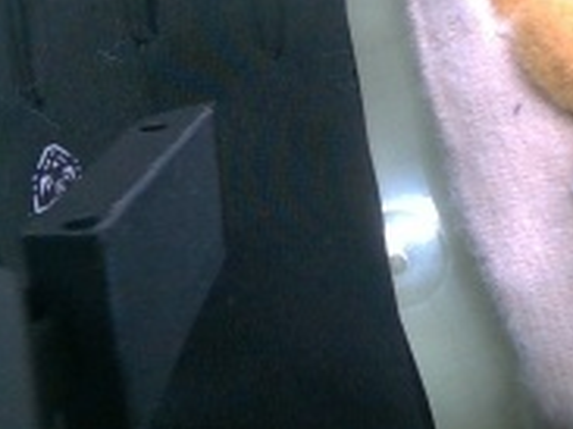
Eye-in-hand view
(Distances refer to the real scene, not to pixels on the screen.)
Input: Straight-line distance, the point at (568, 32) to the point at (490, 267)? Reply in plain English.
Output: They're about 49 millimetres apart.
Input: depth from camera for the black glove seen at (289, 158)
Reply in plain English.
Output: It's about 143 millimetres away.
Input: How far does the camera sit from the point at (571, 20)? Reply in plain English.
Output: Maybe 126 millimetres.
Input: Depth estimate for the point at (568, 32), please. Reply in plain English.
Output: Maybe 125 millimetres.
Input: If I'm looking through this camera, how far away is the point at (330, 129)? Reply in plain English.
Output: The depth is 145 millimetres.
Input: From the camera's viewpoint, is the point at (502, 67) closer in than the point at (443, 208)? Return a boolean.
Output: True
